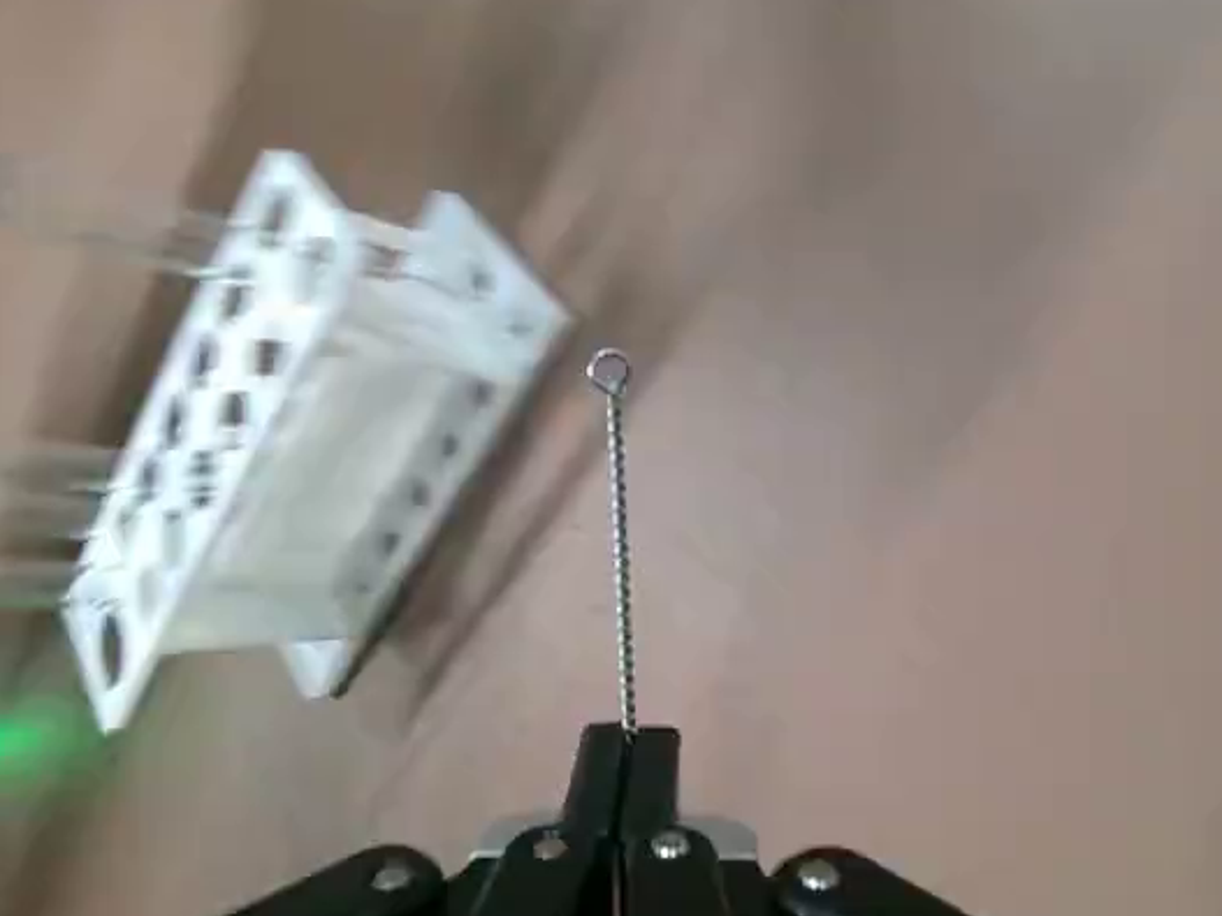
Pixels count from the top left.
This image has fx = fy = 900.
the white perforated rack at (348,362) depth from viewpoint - 31.6 centimetres
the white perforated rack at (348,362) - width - 11.8 centimetres
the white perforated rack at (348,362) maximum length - 21.5 centimetres
